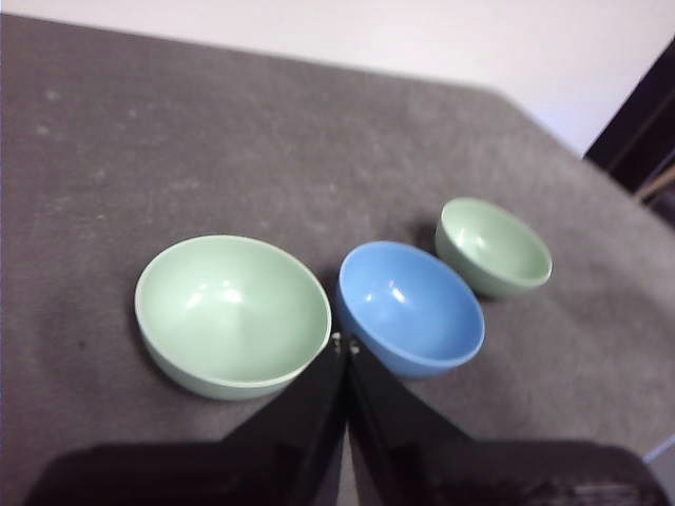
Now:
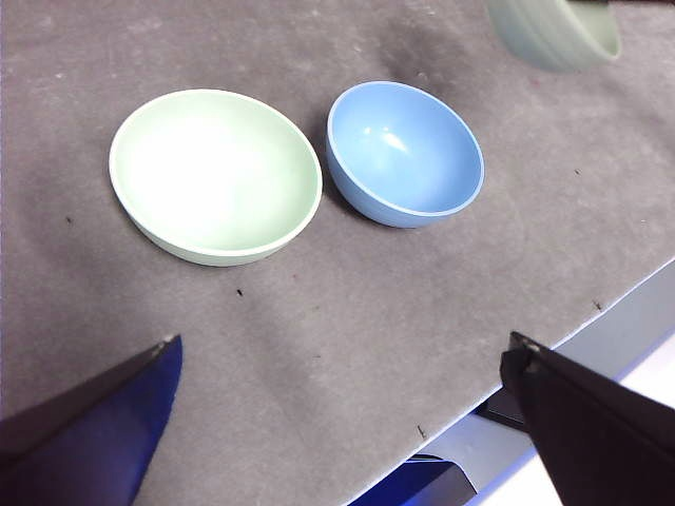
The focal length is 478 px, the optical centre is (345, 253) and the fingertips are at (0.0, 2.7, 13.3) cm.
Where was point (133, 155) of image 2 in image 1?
[158, 288]
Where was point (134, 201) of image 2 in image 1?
[151, 329]
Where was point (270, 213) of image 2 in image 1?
[278, 350]
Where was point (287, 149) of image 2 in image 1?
[300, 292]
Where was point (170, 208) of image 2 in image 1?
[182, 339]
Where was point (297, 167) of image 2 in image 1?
[309, 308]
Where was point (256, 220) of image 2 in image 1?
[264, 357]
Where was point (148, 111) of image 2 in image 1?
[176, 250]
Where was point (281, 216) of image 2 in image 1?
[288, 353]
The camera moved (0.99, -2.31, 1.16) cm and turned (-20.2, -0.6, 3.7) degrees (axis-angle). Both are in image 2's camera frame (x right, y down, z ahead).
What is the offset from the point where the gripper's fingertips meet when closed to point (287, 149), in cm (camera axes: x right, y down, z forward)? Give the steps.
In image 1: (300, 292)
Lens distortion: small
Without the rotation = (300, 292) rotated by (20.2, 0.6, -3.7) degrees = (301, 123)
Disparity in y = 123 − 149 = -26 px
Pixels from centre = 123 − 253 = -130 px
Depth = (focal length × move down − pixels from centre × move ahead) / disparity = (478 × (-2.31) − (-130) × 1.16) / (-26) = (-1104.18 − (-150.8)) / (-26) = -953.38 / (-26) = 36.7 cm
Right of the camera = (x − centre x) × depth / focal length = (287 − 345) × 36.7 / 478 = -4.5 cm
Down from the camera = (y − centre y) × depth / focal length = (149 − 253) × 36.7 / 478 = -8.0 cm
Offset = (right, down, depth) − fingertips = (-4.5, -8.0, 36.7) − (0.0, 2.7, 13.3) = (-4.5, -10.7, 23.4) cm
Between the fingers? no
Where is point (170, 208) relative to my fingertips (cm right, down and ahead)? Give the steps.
In image 1: (182, 339)
Lens distortion: small
Without the rotation = (182, 339) rotated by (20.2, 0.6, -3.7) degrees = (189, 179)
Disparity in y = 179 − 208 = -29 px
Pixels from centre = 179 − 253 = -74 px
Depth = (focal length × move down − pixels from centre × move ahead) / disparity = (478 × (-2.31) − (-74) × 1.16) / (-29) = (-1104.18 − (-85.84)) / (-29) = -1018.34 / (-29) = 35.1 cm
Right of the camera = (x − centre x) × depth / focal length = (170 − 345) × 35.1 / 478 = -12.9 cm
Down from the camera = (y − centre y) × depth / focal length = (208 − 253) × 35.1 / 478 = -3.3 cm
Offset = (right, down, depth) − fingertips = (-12.9, -3.3, 35.1) − (0.0, 2.7, 13.3) = (-12.9, -6.0, 21.8) cm
Between the fingers? no
